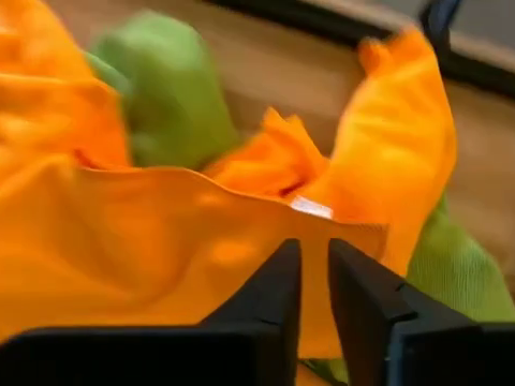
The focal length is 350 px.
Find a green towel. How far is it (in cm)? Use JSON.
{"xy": [148, 58], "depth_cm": 21.8}
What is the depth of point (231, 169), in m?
0.240
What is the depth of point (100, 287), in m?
0.224
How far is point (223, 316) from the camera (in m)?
0.061
